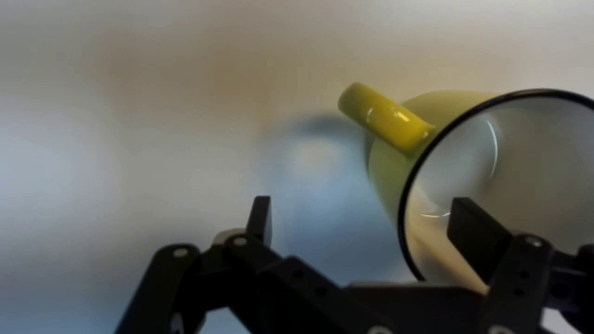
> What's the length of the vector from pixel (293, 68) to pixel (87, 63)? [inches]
4.2 in.
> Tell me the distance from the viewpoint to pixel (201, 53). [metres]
0.176 m.
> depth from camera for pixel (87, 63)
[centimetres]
17.7 cm.
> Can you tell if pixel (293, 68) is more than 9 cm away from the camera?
Yes.
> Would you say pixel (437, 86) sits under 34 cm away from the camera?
Yes.
